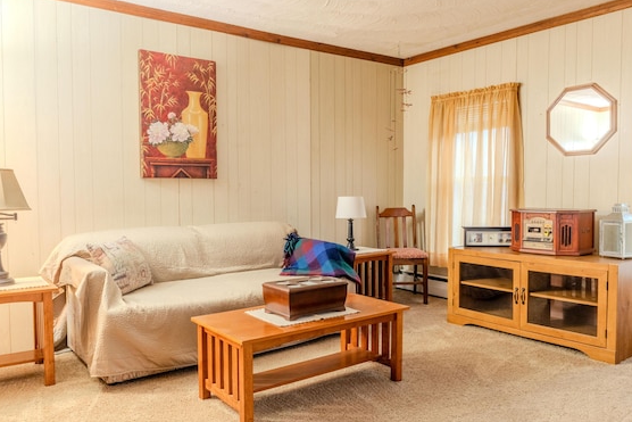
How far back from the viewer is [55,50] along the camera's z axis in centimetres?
346

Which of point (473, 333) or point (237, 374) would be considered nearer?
point (237, 374)

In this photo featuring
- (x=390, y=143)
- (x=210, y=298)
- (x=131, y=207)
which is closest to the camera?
(x=210, y=298)

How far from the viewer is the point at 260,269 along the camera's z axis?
4082mm

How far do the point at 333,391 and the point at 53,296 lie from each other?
6.44 feet

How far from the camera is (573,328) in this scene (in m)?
3.40

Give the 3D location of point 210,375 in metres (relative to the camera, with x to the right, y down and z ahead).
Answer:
(-0.54, 0.84, 2.63)

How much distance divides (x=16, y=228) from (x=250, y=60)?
2206mm

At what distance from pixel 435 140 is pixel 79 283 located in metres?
3.45

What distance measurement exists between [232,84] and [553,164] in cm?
271

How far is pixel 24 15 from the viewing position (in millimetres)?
3345

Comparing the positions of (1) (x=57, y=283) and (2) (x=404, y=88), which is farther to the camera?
(2) (x=404, y=88)

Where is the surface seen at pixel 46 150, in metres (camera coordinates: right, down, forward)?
(-1.82, -0.40, 3.46)

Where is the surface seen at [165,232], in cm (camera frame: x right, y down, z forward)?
(-109, 16, 373)

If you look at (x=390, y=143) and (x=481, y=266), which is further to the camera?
(x=390, y=143)

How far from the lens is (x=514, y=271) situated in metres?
3.71

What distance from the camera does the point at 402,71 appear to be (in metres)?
5.45

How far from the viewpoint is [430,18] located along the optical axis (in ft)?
13.5

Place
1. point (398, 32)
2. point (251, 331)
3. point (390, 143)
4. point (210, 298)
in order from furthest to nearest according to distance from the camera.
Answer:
point (390, 143) > point (398, 32) > point (210, 298) > point (251, 331)

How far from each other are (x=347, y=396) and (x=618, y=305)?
6.00 ft

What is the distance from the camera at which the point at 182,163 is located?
3980mm

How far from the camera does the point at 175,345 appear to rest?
3.00 metres

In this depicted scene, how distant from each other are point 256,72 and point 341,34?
84 centimetres
